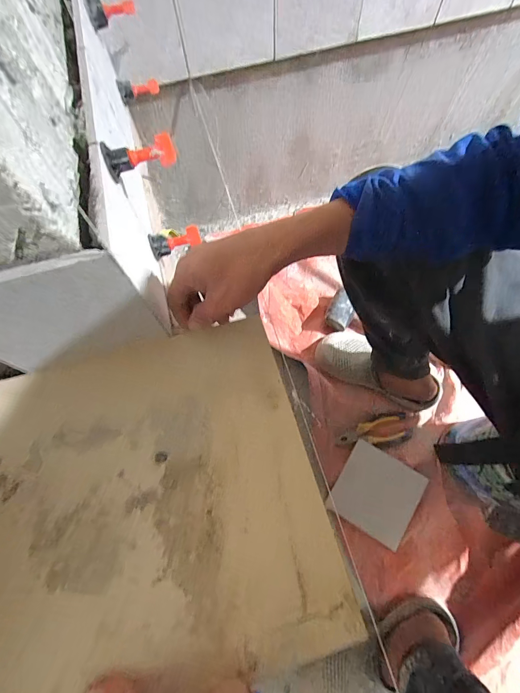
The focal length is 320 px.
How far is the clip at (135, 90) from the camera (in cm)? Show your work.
Opposite edges: (119, 93), (157, 82)
Actual span across the view ≈ 6.0 cm
Apparent span = sqrt((157 - 119)^2 + (93 - 82)^2) = 40 px
Distance from the camera = focal length * actual span / apparent span = 320 * 6.0 / 40 = 48.0 cm
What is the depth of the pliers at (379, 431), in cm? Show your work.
Opposite edges: (338, 440), (412, 426)
Actual span across the view ≈ 16.0 cm
Apparent span = sqrt((412 - 338)^2 + (440 - 426)^2) = 75 px
Distance from the camera = focal length * actual span / apparent span = 320 * 16.0 / 75 = 68.3 cm
